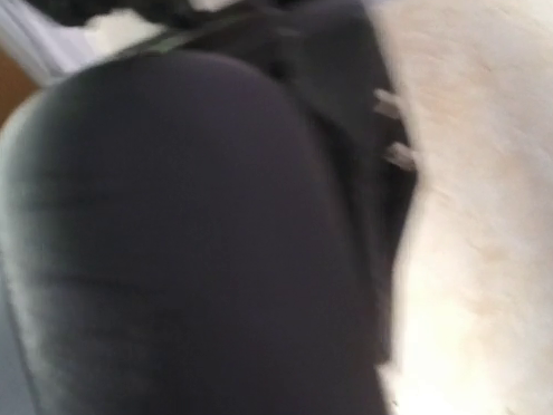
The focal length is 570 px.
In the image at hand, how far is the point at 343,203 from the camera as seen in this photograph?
0.118 metres

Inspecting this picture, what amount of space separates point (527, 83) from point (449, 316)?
0.192 m

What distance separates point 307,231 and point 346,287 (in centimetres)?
1.4

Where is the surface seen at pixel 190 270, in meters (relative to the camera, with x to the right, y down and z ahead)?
(-0.015, 0.011, 0.101)

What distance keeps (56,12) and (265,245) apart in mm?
68

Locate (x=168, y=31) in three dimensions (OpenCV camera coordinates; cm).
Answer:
(-3.1, -5.1, 15.9)

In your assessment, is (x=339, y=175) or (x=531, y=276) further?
(x=531, y=276)

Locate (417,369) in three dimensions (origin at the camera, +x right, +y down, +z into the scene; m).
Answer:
(0.078, 0.090, 0.305)

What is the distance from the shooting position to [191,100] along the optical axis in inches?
4.17

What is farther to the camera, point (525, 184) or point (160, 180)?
point (525, 184)

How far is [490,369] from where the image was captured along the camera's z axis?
10.99 inches

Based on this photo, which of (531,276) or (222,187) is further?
(531,276)

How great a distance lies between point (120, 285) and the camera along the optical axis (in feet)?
0.336

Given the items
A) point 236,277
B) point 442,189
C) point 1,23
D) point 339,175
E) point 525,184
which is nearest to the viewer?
point 236,277

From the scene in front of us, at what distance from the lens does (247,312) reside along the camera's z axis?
0.100 meters

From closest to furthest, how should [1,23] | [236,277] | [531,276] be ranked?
[236,277], [531,276], [1,23]

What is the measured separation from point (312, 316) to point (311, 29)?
0.065m

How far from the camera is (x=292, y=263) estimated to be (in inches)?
4.11

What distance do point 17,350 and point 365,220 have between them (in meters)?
0.566

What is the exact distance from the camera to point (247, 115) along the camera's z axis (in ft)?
0.352

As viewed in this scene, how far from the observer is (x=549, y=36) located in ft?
1.351

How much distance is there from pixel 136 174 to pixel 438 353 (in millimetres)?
247

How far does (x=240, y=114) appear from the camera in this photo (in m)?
0.107
